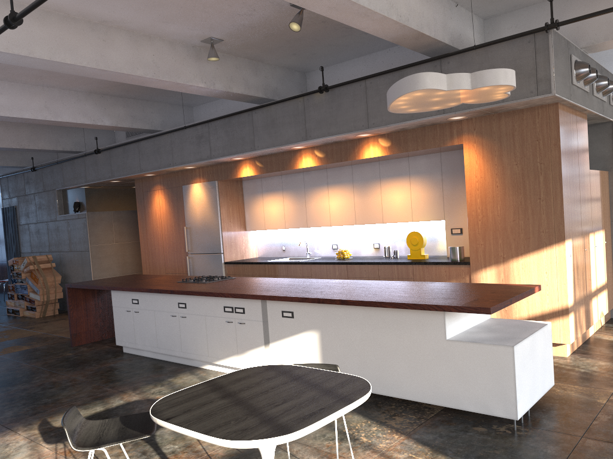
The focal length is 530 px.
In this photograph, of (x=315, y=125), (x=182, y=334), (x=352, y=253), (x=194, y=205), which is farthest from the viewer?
(x=194, y=205)

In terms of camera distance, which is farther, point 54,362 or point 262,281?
point 54,362

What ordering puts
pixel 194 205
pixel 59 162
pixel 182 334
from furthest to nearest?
pixel 59 162 > pixel 194 205 > pixel 182 334

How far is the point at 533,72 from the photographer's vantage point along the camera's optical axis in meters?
5.18

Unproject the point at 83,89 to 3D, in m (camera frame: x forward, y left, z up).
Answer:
(8.33, 3.86, 2.39)

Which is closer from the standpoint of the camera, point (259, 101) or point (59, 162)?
point (259, 101)

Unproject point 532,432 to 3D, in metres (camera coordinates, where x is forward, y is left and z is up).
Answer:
(3.92, -1.51, -1.42)

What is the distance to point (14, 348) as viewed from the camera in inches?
325

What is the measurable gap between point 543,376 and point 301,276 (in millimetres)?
4279

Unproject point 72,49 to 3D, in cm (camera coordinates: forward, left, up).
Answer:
(549, 266, 198)

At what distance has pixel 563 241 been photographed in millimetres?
5587

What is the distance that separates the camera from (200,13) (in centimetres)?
567

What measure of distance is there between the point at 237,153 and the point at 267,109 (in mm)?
877

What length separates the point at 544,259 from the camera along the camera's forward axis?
5726 mm

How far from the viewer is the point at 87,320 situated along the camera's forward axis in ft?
26.9

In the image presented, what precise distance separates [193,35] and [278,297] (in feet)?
11.2

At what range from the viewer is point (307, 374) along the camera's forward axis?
2576mm

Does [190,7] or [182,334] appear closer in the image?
[190,7]

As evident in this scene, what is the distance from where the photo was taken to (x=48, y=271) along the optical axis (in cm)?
1148

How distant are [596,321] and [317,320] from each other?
373 centimetres

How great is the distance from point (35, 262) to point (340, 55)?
7.96 meters

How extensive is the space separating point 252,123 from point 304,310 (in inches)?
141

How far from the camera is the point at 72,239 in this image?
11.5 metres
